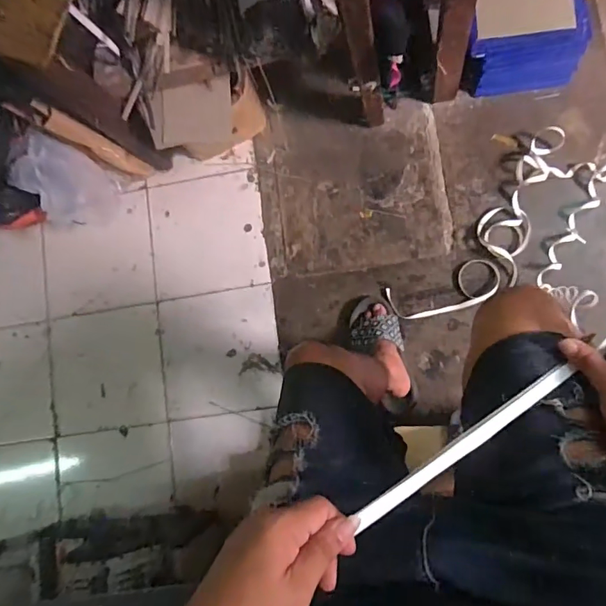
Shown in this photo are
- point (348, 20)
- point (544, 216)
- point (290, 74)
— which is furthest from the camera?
point (290, 74)

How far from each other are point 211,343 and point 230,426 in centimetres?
20.6

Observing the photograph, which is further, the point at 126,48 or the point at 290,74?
the point at 290,74

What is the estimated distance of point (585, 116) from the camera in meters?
1.003

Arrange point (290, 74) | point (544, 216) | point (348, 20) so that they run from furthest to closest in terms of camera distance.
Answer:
point (290, 74) > point (544, 216) > point (348, 20)

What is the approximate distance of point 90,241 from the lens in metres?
1.232

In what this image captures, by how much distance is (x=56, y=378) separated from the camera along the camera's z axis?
4.087ft

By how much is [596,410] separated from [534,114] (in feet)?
2.922

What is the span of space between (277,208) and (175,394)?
523mm

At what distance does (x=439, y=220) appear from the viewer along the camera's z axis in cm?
105.8

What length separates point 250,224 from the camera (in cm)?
118.3

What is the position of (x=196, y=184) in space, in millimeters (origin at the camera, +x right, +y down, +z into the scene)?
(-259, -298, 1220)

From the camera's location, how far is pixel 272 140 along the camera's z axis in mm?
1188

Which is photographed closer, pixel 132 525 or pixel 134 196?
pixel 132 525

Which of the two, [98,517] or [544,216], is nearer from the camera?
[544,216]

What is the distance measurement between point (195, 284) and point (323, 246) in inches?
13.52

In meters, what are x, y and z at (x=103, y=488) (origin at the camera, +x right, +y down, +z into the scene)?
(-0.469, 0.448, 1.169)

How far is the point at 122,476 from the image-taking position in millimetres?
1175

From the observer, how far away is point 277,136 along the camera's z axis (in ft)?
3.892

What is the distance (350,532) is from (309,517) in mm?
33

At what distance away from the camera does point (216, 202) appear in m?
1.213

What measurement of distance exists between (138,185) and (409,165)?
2.198 feet

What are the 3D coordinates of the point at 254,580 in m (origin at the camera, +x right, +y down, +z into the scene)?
(-0.028, 0.174, 0.293)
